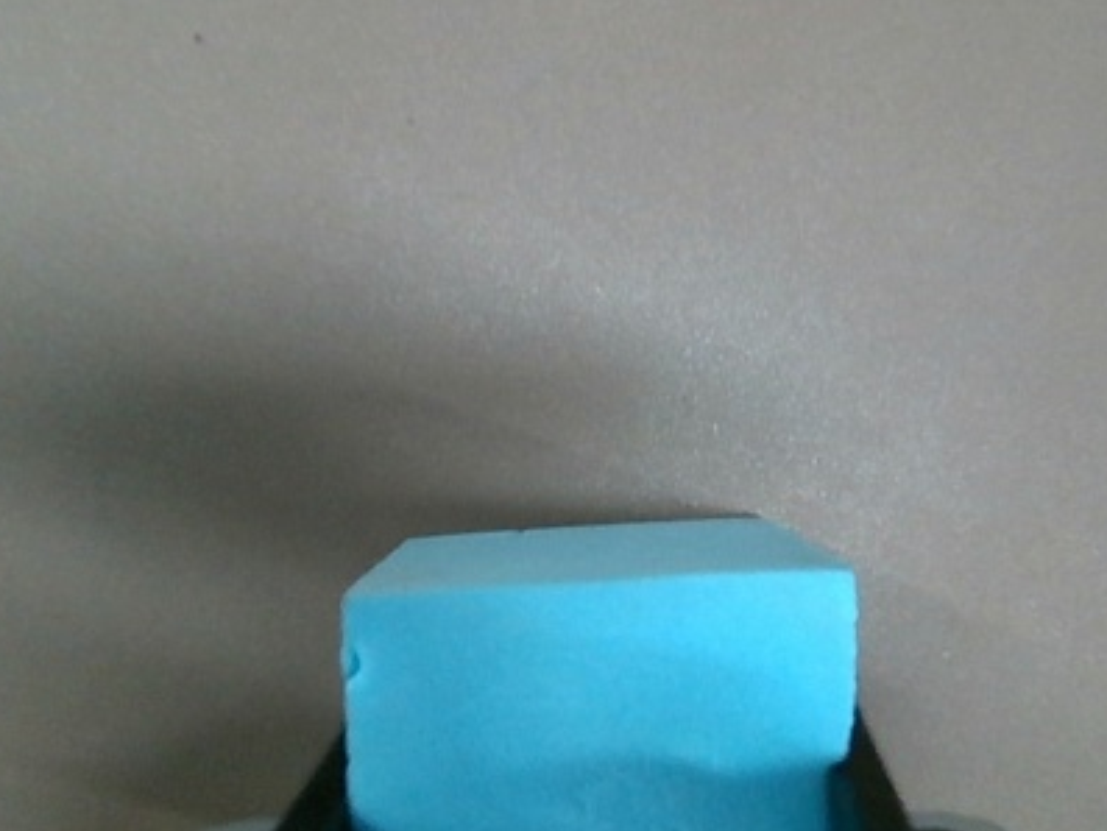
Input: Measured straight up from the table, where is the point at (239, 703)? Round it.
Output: around 0 in
